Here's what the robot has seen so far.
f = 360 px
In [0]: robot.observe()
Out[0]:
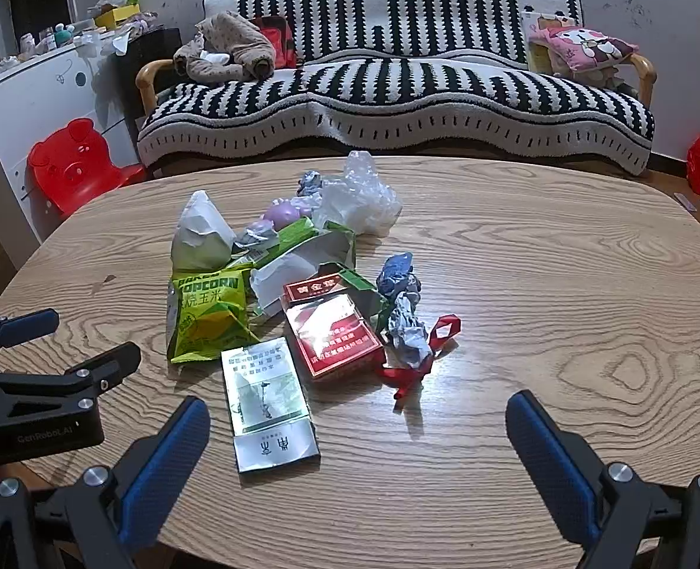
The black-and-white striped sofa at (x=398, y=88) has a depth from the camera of 0.86 metres.
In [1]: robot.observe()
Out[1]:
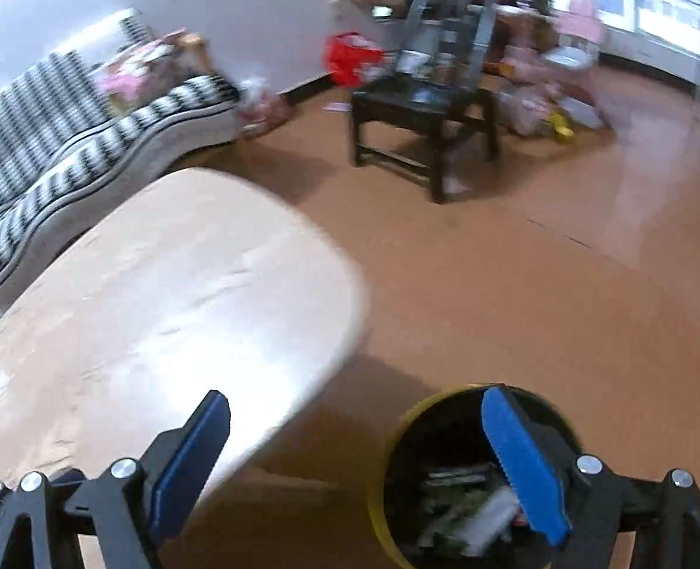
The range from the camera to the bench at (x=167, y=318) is 0.31 metres.
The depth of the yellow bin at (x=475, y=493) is 0.47 metres.
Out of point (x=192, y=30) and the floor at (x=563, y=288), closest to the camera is the floor at (x=563, y=288).
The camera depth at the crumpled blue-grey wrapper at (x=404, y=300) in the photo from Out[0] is 0.28 metres.
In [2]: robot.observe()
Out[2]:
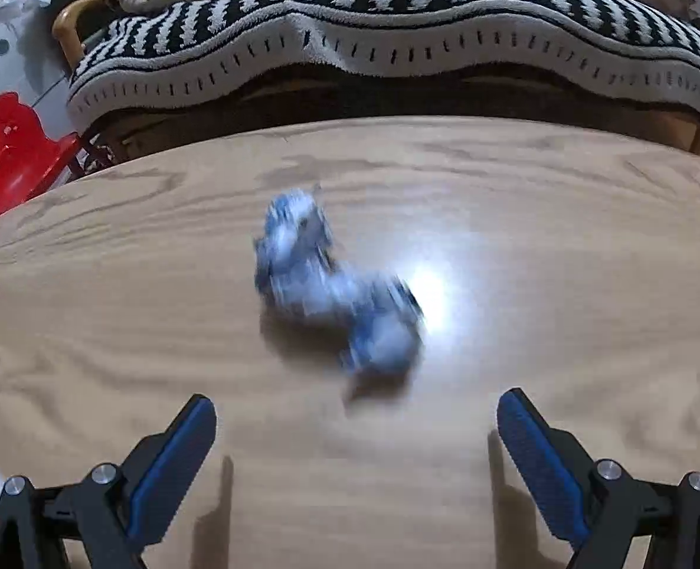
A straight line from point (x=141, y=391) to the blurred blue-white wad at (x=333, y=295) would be 0.09 metres long.
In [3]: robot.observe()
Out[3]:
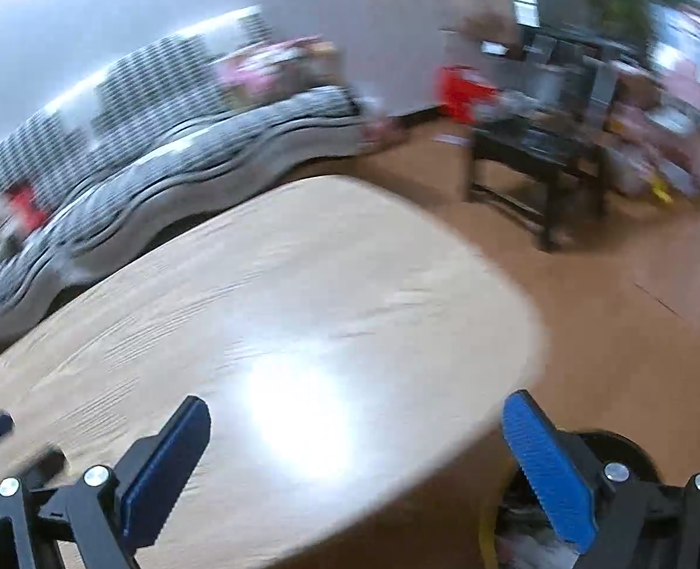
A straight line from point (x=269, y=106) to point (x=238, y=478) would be 1.10 metres long.
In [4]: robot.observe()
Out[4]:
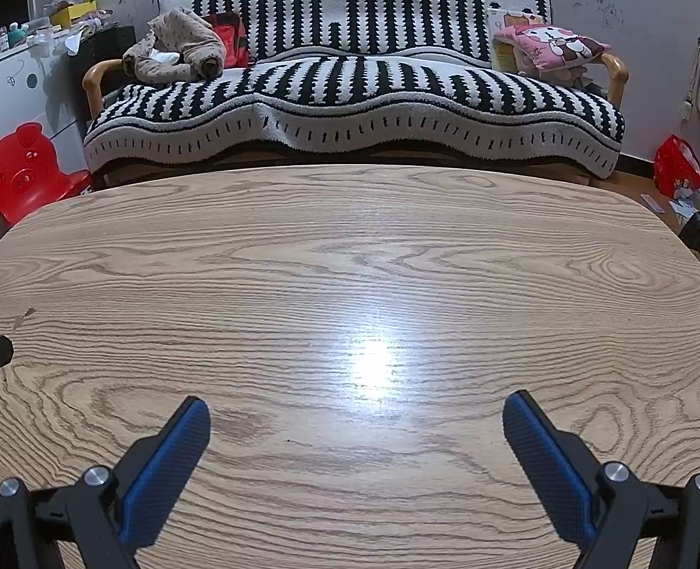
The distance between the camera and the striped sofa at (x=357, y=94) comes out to 0.80 metres.
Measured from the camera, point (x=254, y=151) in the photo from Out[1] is 1.60 metres away.
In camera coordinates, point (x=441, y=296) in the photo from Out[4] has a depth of 0.30 metres.
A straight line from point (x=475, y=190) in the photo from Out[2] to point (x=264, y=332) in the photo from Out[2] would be 0.12 metres long.
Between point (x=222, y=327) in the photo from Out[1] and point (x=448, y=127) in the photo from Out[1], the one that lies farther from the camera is point (x=448, y=127) in the photo from Out[1].
